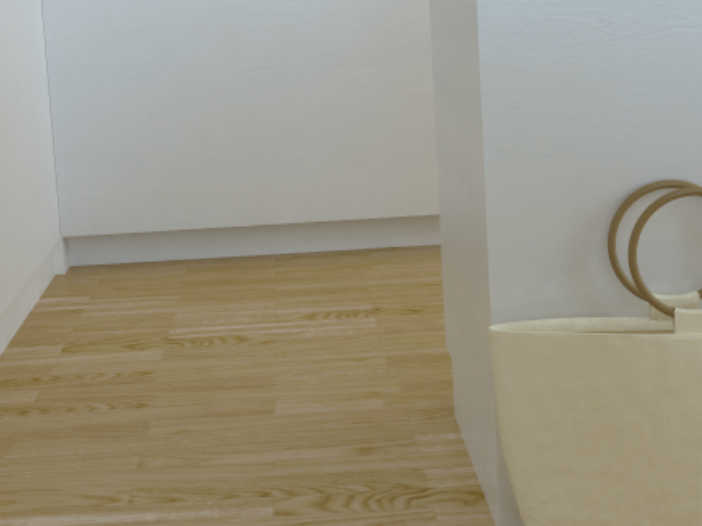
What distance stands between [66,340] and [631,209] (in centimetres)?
156

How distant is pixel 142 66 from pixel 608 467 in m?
2.12

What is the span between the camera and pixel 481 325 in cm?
204

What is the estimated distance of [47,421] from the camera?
101 inches

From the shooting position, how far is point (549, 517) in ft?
6.09

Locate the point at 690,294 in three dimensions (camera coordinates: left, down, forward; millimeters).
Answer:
(-448, 39, 1911)

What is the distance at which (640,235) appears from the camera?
6.28 feet

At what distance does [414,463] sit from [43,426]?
0.69 meters

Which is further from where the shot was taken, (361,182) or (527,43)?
(361,182)

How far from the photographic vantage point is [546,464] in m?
1.84

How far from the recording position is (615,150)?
1.89 m

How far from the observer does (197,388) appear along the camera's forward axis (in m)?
2.71

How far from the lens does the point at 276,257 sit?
3.79 m

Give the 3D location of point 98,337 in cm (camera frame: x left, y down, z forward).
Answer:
(55, 16, 310)

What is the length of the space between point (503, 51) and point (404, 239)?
2000mm

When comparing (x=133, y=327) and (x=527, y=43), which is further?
(x=133, y=327)

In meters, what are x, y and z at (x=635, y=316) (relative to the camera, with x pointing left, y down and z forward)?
(-0.38, 0.07, 1.94)

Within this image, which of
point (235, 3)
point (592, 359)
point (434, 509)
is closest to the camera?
point (592, 359)

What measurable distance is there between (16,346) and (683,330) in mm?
1696

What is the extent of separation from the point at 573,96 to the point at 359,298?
4.92 feet

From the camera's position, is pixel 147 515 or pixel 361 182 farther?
pixel 361 182

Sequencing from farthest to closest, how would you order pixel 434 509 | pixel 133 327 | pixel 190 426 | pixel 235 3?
pixel 235 3, pixel 133 327, pixel 190 426, pixel 434 509

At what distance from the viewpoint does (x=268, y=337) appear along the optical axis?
9.95 feet
